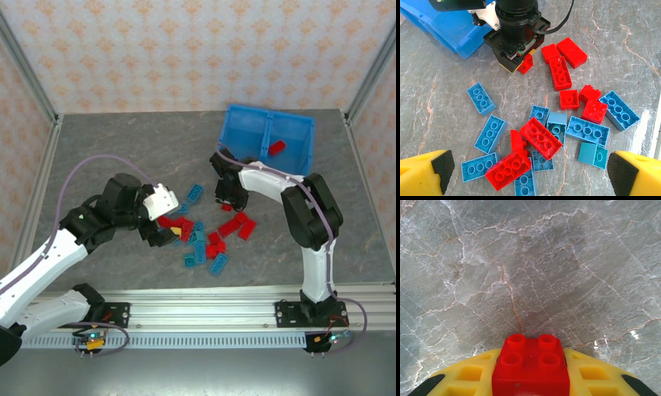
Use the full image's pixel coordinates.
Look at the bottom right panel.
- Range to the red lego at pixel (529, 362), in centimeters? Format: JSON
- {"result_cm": 7.2}
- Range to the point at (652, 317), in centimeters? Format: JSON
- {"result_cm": 8.2}
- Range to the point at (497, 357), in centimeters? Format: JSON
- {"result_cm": 7.9}
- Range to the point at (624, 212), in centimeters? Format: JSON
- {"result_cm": 7.0}
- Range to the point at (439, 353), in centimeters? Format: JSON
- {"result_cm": 10.5}
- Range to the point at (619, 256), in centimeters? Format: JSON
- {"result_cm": 7.6}
